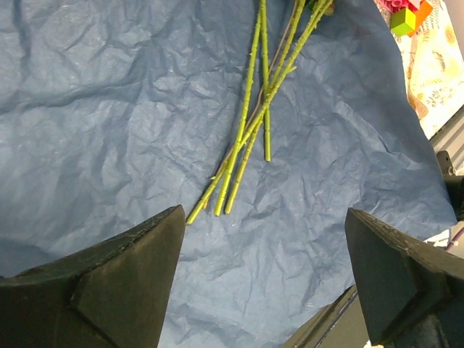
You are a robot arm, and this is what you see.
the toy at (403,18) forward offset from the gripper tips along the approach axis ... 378 mm
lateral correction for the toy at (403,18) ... Right
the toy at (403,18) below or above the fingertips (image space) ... Above
